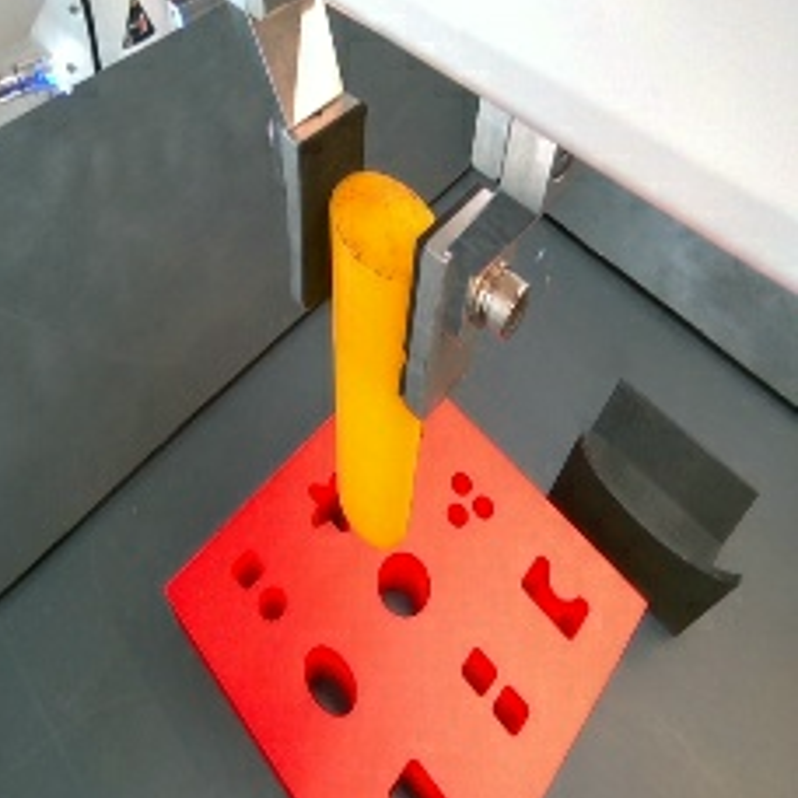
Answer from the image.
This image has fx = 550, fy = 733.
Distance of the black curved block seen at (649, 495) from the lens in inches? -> 17.8
